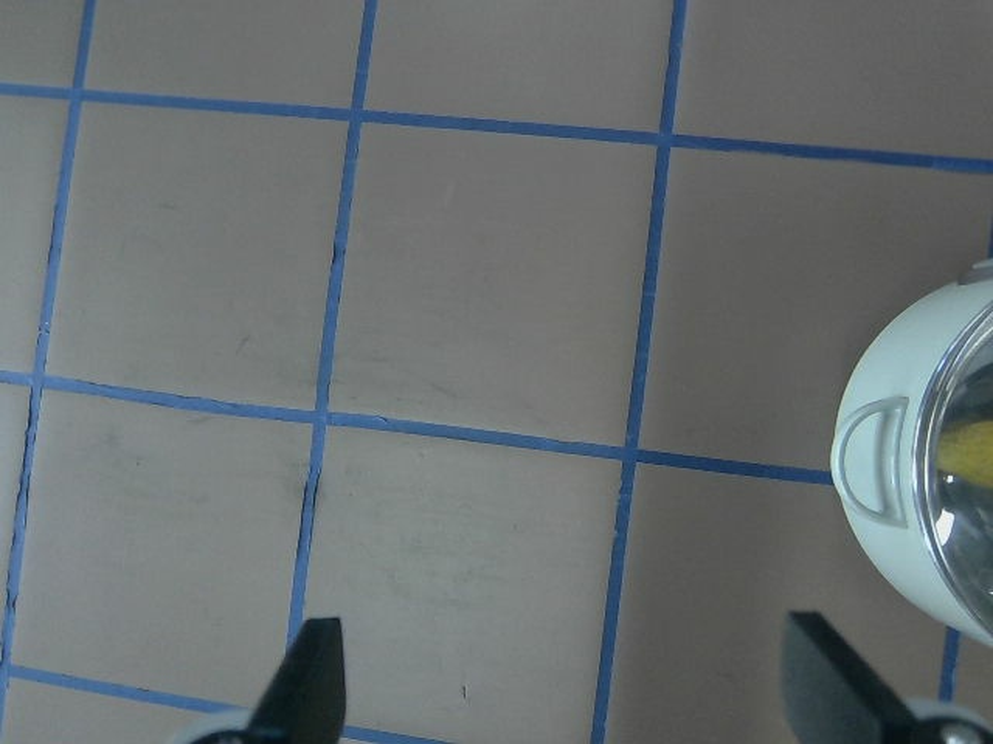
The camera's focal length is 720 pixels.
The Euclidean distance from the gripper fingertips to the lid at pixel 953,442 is 38.1 centimeters.
